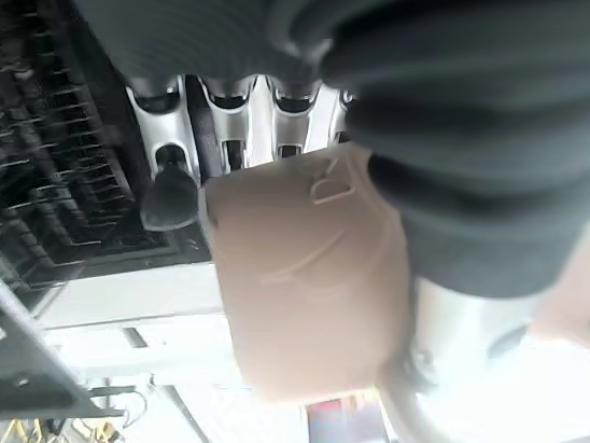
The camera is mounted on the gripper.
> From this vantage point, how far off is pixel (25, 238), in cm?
40.9cm.
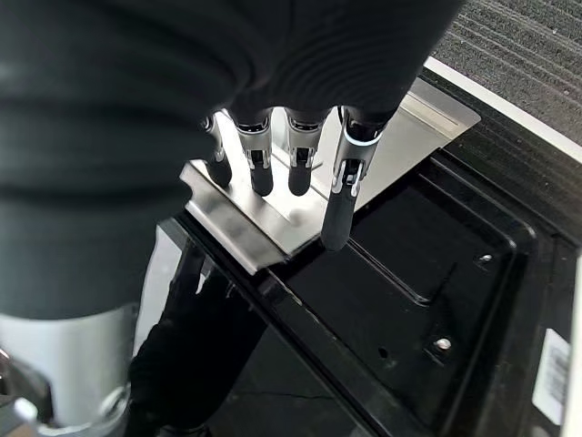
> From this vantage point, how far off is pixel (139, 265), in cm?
6.3cm.
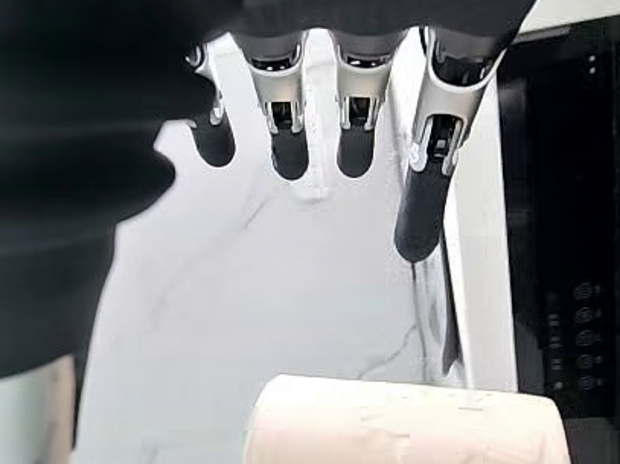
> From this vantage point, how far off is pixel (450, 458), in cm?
11.0cm.
